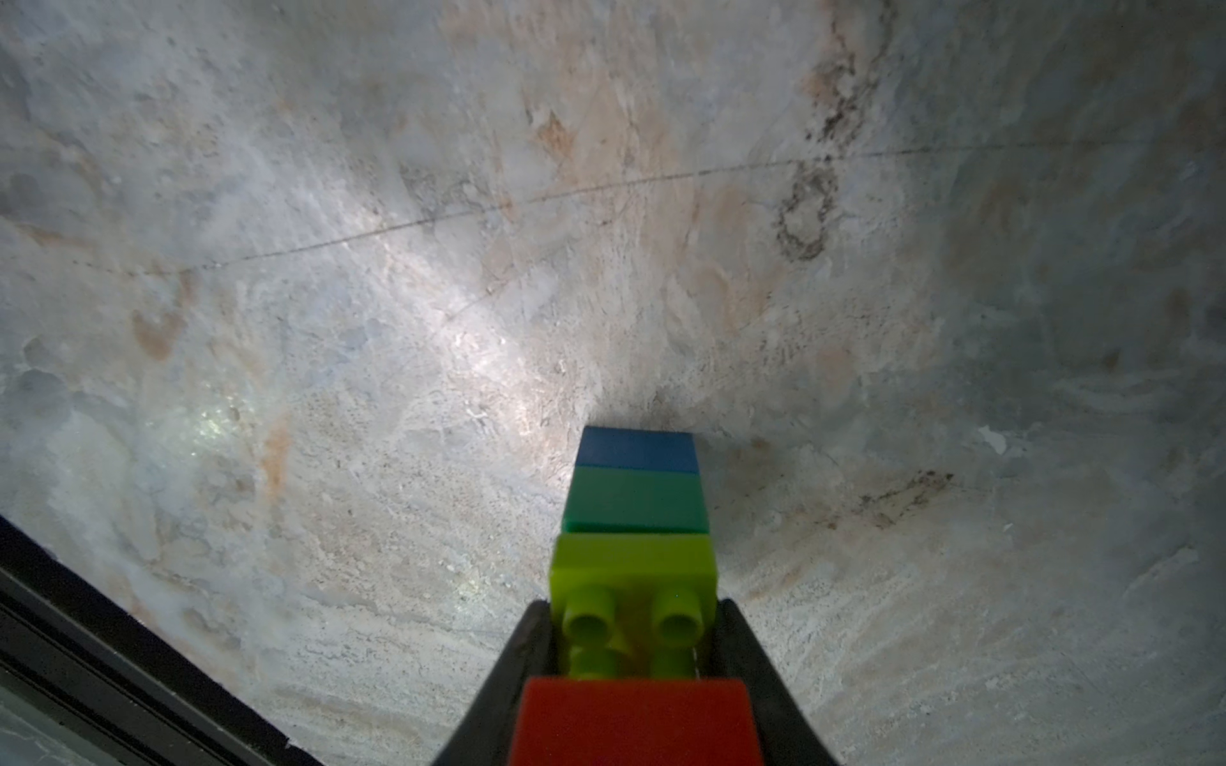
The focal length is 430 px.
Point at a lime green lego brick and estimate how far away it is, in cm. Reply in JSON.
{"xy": [632, 586], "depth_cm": 8.0}
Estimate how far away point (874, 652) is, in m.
0.159
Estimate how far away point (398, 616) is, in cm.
15.5
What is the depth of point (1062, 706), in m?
0.168
